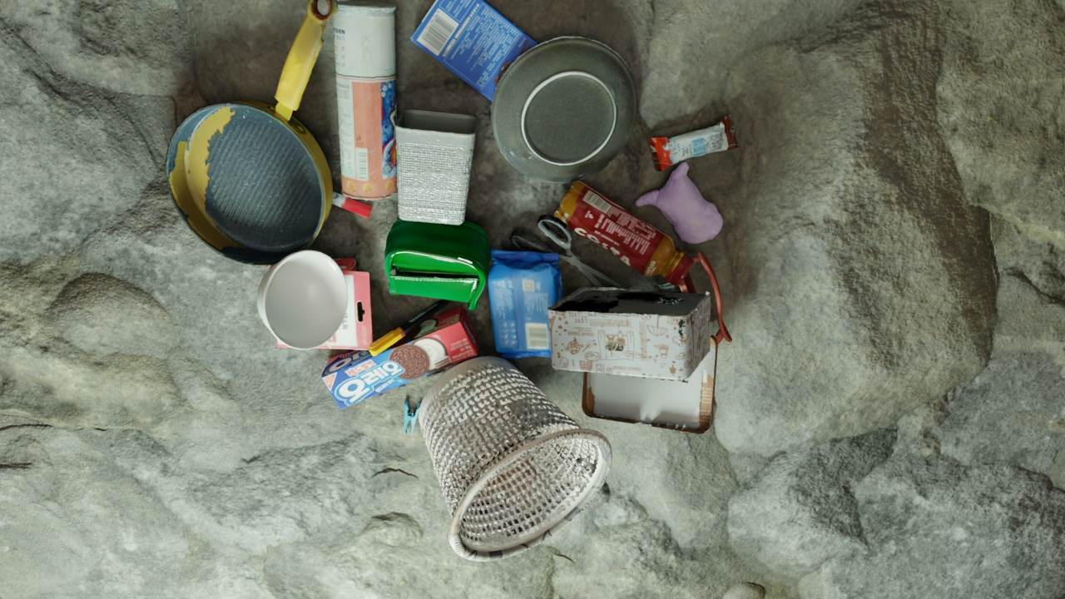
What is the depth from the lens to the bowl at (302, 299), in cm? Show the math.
Edge pixels: (304, 250), (304, 349)
Physical size across the line of sight ≈ 12.0 cm
Size in pixels = 349 - 250 = 99 px
Focal length ≈ 760 px
Distance from the camera = focal length · physical size / size in pixels = 760 · 12.0 / 99 = 92.1 cm
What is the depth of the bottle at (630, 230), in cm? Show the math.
Edge pixels: (562, 197), (686, 275)
Physical size across the line of sight ≈ 17.9 cm
Size in pixels = √((686 - 562)² + (275 - 197)²) = 146 px
Distance from the camera = focal length · physical size / size in pixels = 760 · 17.9 / 146 = 93.2 cm
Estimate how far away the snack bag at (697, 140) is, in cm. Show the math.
Edge pixels: (652, 155), (734, 131)
Physical size across the line of sight ≈ 10.4 cm
Size in pixels = √((734 - 652)² + (155 - 131)²) = 85 px
Distance from the camera = focal length · physical size / size in pixels = 760 · 10.4 / 85 = 93.0 cm
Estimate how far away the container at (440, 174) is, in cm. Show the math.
Edge pixels: (435, 111), (435, 223)
Physical size across the line of sight ≈ 13.3 cm
Size in pixels = 223 - 111 = 112 px
Distance from the camera = focal length · physical size / size in pixels = 760 · 13.3 / 112 = 90.2 cm
